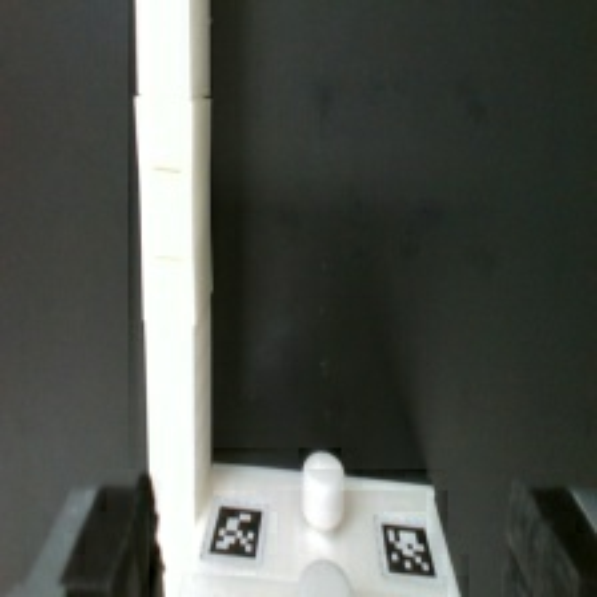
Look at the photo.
Q: teleop here, will the white rounded knob at 321,470 fit between the pads at 0.04 m open?
A: Yes.
